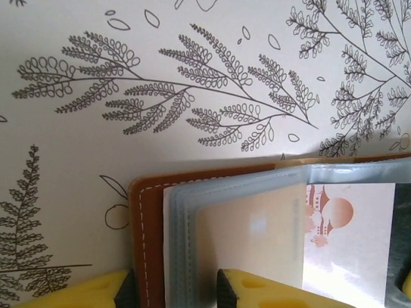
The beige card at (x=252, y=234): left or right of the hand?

It's right for the beige card at (x=252, y=234).

